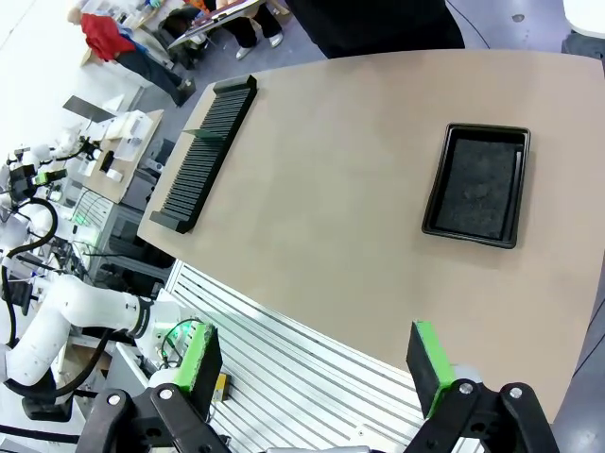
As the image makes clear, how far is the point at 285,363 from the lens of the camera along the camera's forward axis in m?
0.744

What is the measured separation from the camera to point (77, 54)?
3.735 m

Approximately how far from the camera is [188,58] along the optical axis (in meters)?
3.477

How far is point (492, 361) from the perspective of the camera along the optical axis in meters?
0.383

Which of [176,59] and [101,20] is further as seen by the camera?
[176,59]

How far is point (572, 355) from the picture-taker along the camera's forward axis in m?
0.319

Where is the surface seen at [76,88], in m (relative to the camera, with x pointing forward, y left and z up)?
(3.921, 3.414, 2.164)

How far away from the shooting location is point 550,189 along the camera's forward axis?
1.317 ft

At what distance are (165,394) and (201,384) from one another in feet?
0.062

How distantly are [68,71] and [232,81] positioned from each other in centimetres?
471.1

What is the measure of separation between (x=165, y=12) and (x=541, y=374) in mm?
4466

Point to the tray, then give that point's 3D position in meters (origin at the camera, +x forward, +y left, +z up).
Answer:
(477, 184), at (0.460, -0.259, 0.073)

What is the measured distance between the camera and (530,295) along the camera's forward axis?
1.246 ft

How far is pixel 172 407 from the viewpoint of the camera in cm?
8.5

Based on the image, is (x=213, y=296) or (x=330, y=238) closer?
(x=330, y=238)

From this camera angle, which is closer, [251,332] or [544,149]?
[544,149]

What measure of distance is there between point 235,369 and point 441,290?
592 mm

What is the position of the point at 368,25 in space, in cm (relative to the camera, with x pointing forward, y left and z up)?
(67.8, -14.8, 48.5)
